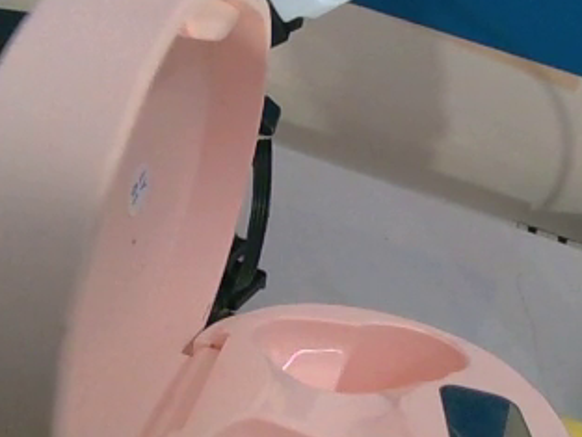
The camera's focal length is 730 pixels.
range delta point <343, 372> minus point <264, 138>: -227mm
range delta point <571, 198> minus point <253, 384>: 616mm
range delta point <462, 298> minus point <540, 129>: -116mm
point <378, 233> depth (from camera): 609mm
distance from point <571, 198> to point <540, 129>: 80mm
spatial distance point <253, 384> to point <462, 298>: 496mm
